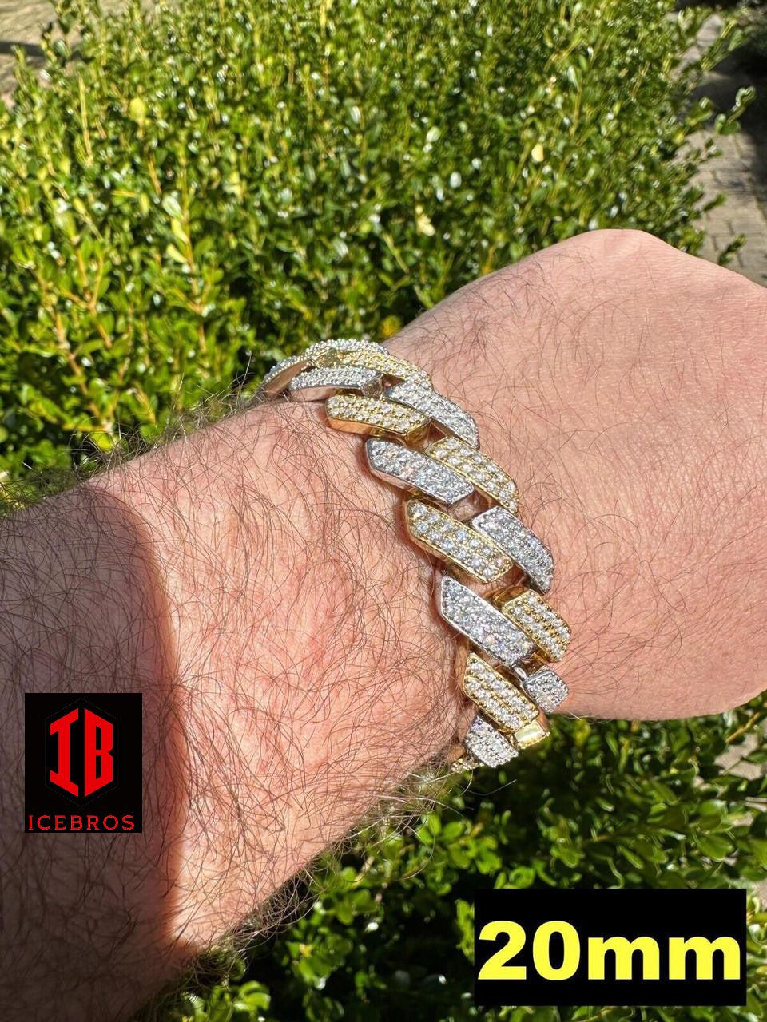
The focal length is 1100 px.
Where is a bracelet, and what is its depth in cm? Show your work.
Pixel: (455, 540)
Edge pixels: (347, 338), (547, 733)
Size in pixels = sqrt((547 - 347)^2 + (733 - 338)^2) = 443 px
Real size: about 6.9 cm
Depth = focal length * real size / size in pixels = 1100 * 6.9 / 443 = 17.1 cm
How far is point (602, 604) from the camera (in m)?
0.18
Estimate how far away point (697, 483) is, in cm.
19.0
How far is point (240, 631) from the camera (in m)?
0.16
